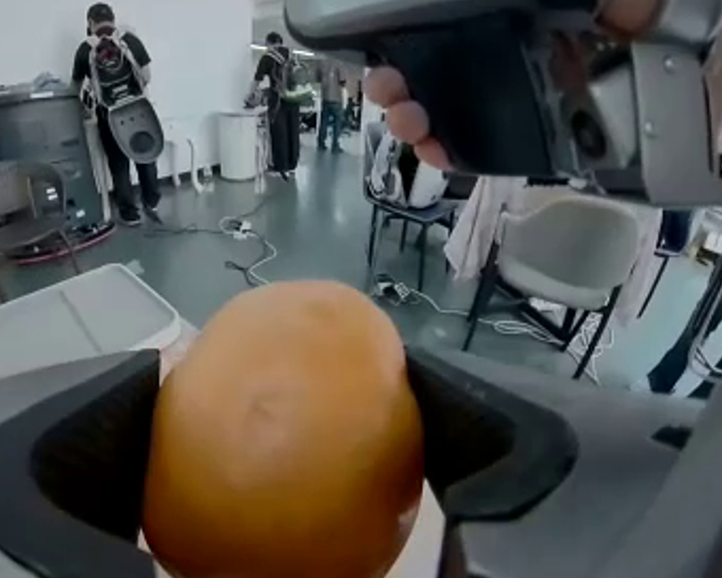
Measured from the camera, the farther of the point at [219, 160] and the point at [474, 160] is the point at [219, 160].
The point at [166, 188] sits 2.51 m from the camera.
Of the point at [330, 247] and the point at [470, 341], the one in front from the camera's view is the point at [470, 341].
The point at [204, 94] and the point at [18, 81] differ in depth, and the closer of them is the point at [18, 81].
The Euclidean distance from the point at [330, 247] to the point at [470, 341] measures 1.02 m.
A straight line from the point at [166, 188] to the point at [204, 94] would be 1.04 m long.
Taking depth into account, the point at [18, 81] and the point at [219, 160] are 2.05 m apart.
